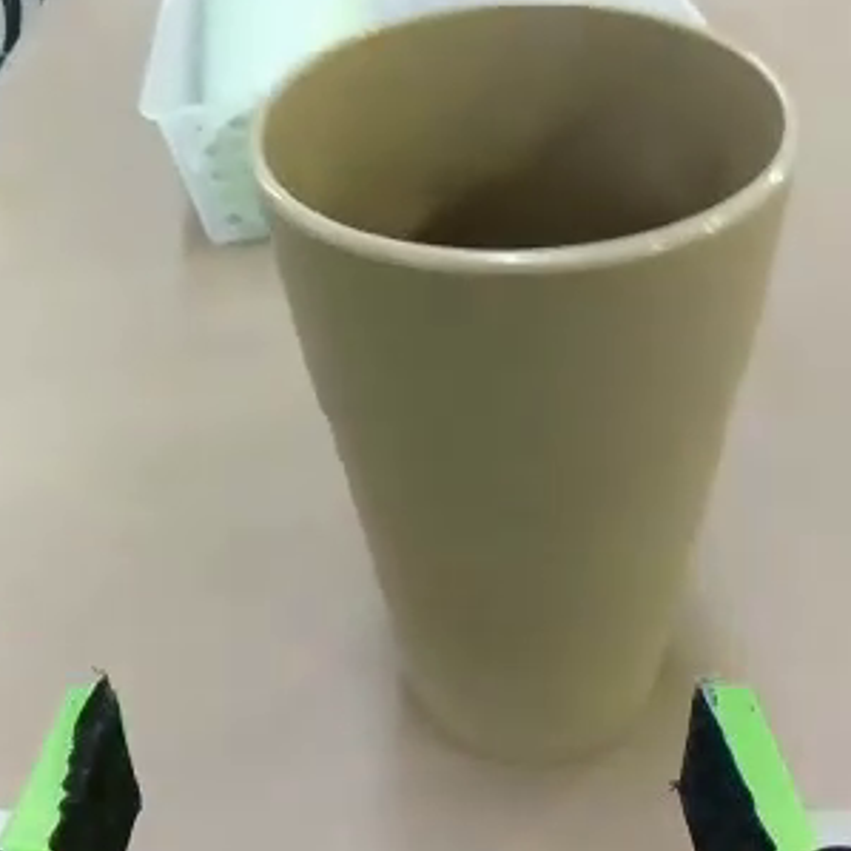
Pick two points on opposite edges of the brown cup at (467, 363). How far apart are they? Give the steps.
True size ≈ 7.3 cm
Opposite edges: (296, 326), (727, 420)
Size in pixels = √((727 - 296)² + (420 - 326)²) = 441 px
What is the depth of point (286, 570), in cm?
29.4
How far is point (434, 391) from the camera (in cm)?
15.1
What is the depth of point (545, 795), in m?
0.24
